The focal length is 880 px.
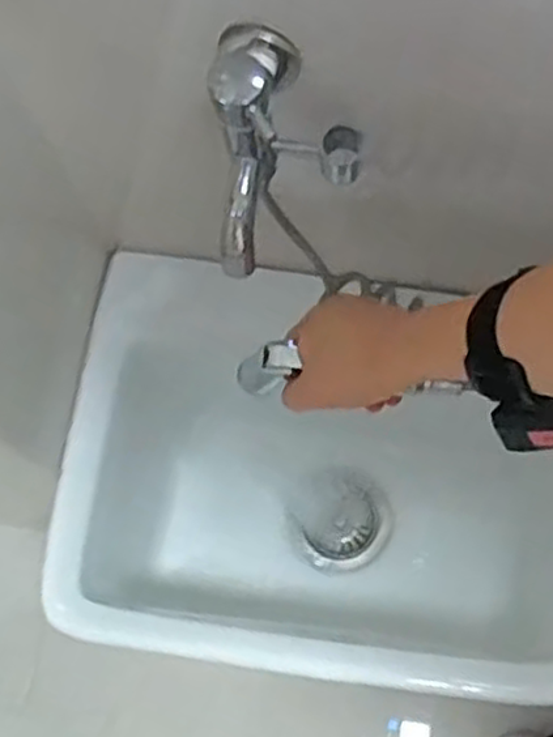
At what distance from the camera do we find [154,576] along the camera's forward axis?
36.59 inches

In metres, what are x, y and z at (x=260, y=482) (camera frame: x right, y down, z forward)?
(-0.016, 0.128, 0.977)

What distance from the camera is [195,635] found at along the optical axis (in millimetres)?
719

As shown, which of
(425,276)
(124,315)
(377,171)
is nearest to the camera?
(377,171)

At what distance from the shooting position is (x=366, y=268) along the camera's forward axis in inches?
30.75

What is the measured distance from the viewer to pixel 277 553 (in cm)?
96.6

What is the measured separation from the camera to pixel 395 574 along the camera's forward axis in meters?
0.97

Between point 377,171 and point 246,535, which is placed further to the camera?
point 246,535

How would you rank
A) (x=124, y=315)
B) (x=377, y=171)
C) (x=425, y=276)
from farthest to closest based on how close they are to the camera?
(x=124, y=315)
(x=425, y=276)
(x=377, y=171)

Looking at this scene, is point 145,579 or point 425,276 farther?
point 145,579

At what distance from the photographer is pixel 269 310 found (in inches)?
37.32

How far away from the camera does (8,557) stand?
1254 millimetres

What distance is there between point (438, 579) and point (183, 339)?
0.38m

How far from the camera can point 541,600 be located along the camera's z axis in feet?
3.09

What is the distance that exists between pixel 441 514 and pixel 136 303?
402 mm

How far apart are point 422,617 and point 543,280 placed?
630 mm

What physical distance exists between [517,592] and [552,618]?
0.05 meters

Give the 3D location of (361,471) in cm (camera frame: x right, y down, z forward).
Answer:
(9.6, 11.6, 98.1)

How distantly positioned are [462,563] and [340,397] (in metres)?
0.49

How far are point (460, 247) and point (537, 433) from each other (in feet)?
0.98

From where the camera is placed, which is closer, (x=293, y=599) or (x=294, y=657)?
(x=294, y=657)

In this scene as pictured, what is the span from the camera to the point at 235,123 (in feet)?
1.56

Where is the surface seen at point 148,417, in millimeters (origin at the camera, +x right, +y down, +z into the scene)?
(-134, 53, 946)
